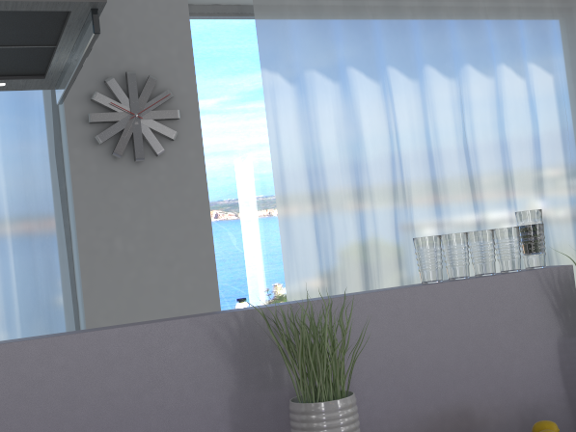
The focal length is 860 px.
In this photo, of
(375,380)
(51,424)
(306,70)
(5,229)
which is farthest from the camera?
(306,70)

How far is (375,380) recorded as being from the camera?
204cm

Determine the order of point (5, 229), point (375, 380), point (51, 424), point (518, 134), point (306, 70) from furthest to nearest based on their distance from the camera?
point (518, 134) → point (306, 70) → point (5, 229) → point (375, 380) → point (51, 424)

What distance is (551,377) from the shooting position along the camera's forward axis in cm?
222

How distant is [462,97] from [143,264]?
2.42 metres

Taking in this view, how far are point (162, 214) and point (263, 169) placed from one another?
0.82 meters

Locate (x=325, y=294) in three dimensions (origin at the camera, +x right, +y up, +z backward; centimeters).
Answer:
(23, -47, -517)

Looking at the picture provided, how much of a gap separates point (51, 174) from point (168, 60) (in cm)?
92

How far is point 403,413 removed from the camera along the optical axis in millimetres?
2060

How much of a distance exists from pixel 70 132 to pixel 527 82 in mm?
3080

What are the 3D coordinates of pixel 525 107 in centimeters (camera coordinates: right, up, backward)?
(162, 74, -580)

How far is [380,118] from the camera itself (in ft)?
17.7

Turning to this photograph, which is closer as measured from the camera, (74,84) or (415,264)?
(74,84)

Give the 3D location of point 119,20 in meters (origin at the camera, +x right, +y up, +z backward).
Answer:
(-0.94, 1.10, -4.81)

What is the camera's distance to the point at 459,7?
18.9 feet

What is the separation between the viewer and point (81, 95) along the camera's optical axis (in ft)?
15.5

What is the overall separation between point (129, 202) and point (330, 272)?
1306mm

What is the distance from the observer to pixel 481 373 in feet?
7.04

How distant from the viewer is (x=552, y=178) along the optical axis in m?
5.89

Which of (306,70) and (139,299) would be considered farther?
(306,70)

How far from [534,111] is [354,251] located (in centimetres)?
173

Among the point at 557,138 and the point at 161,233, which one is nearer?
the point at 161,233

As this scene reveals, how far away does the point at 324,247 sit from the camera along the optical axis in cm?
523
